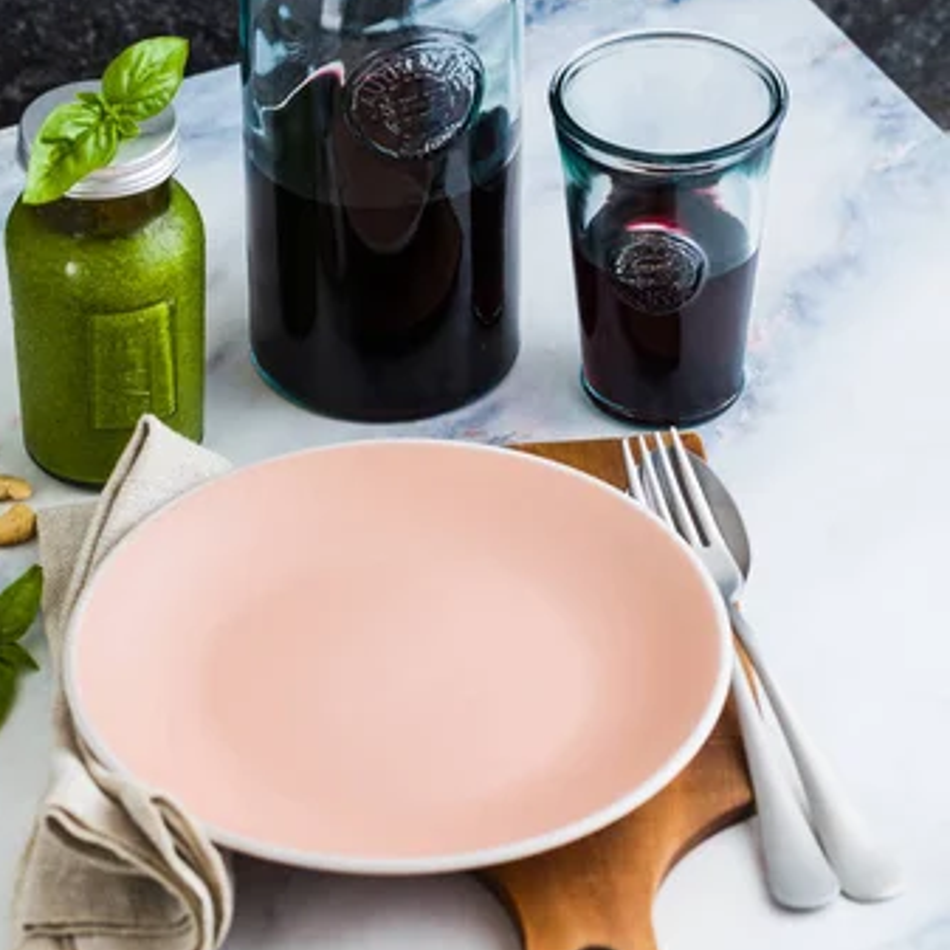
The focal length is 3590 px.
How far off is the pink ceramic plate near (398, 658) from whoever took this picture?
I'd estimate 1132 millimeters.
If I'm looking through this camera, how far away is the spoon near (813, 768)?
1085 millimeters, roughly.
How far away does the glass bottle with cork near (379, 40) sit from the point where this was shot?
Around 1196 millimeters.
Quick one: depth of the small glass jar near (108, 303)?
Roughly 1184 millimeters from the viewpoint.
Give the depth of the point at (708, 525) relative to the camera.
The point at (708, 525) sits about 1178 millimeters away.
